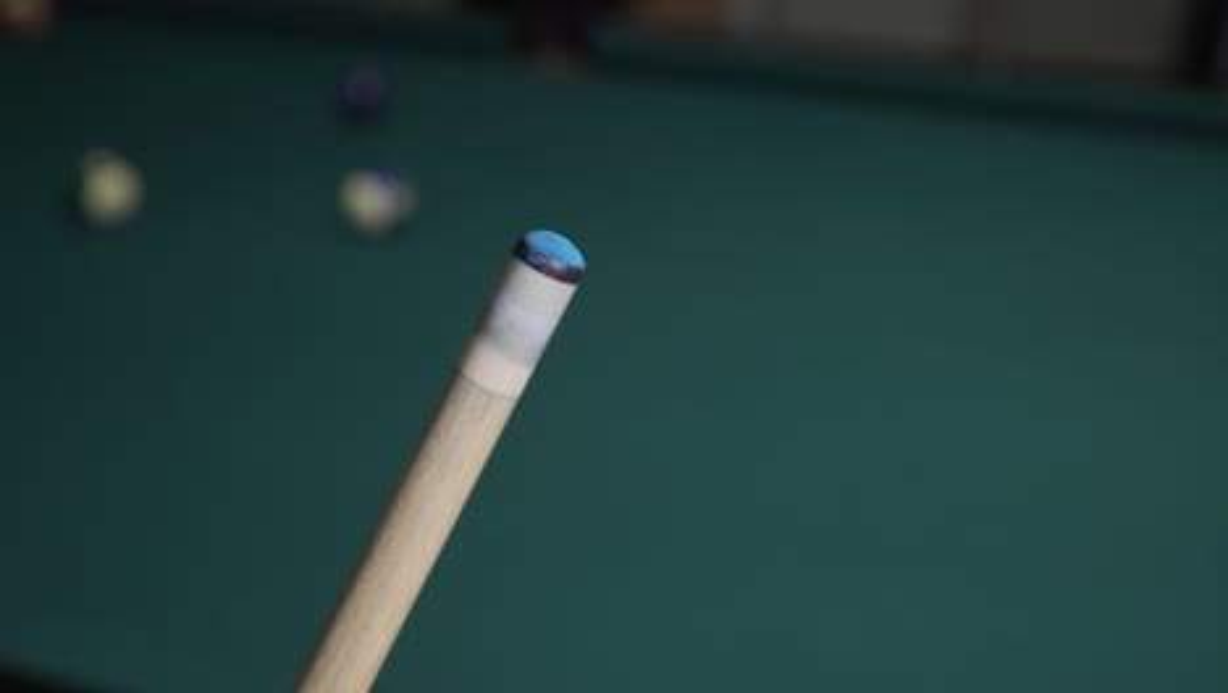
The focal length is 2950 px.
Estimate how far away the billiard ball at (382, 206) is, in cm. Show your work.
Edges: (337, 202), (416, 202)
Real span ≈ 5.7 cm
Span in pixels = 416 − 337 = 79 px
Depth = focal length × real span / span in pixels = 2950 × 5.7 / 79 = 212.8 cm
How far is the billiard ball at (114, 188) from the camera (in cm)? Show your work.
Edges: (106, 149), (106, 227)
Real span ≈ 5.8 cm
Span in pixels = 227 − 149 = 78 px
Depth = focal length × real span / span in pixels = 2950 × 5.8 / 78 = 219.4 cm
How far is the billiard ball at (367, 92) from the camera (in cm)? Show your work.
Edges: (363, 66), (363, 125)
Real span ≈ 4.6 cm
Span in pixels = 125 − 66 = 59 px
Depth = focal length × real span / span in pixels = 2950 × 4.6 / 59 = 230.0 cm
